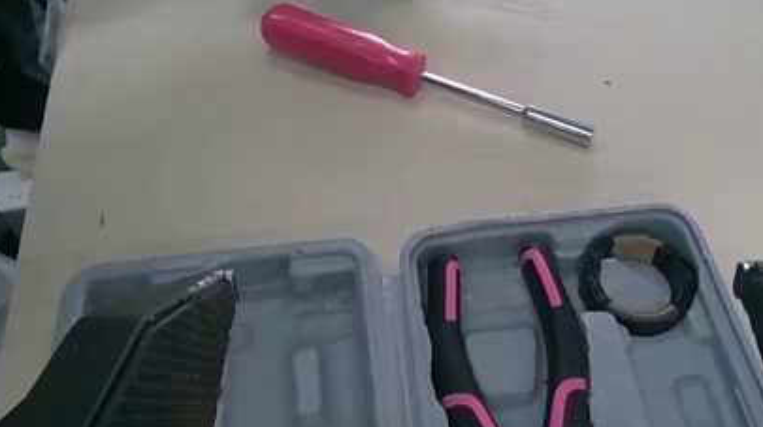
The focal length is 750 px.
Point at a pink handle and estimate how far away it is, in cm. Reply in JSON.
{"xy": [326, 44], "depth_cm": 36.6}
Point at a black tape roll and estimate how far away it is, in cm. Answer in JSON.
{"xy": [632, 247], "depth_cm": 30.0}
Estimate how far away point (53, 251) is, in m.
0.314
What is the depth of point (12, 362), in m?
0.284
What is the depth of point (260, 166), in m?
0.342
